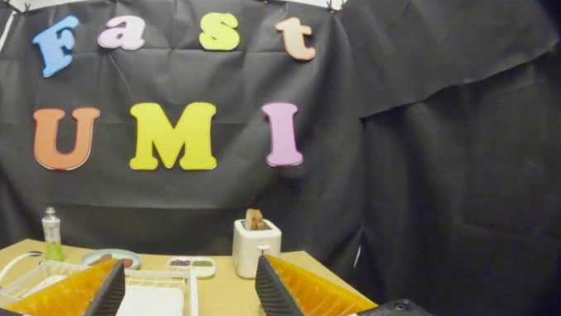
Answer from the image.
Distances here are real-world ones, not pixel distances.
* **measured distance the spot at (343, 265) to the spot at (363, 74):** 1043 millimetres
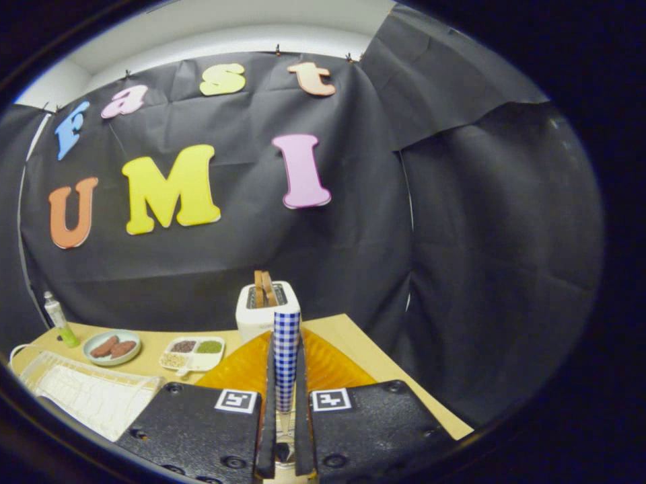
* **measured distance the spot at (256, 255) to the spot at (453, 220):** 653 millimetres
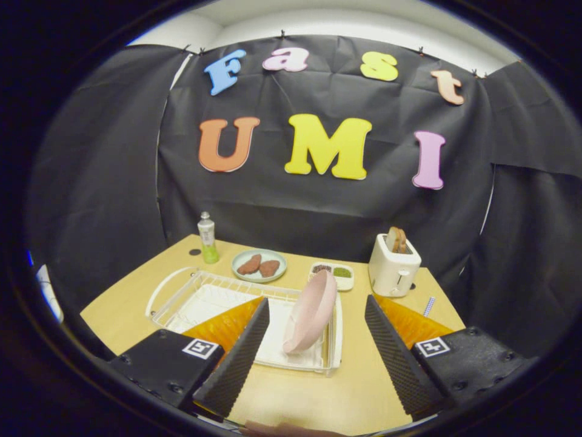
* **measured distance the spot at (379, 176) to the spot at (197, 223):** 935 millimetres
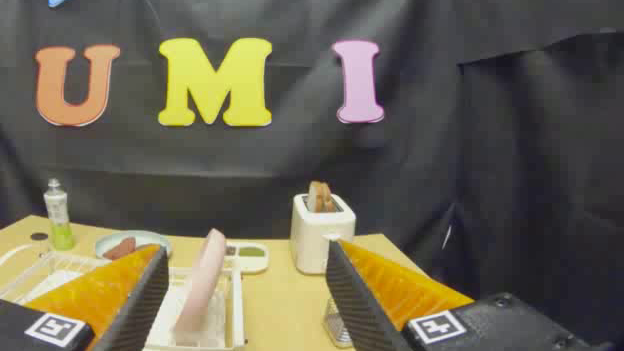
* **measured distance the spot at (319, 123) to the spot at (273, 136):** 152 millimetres
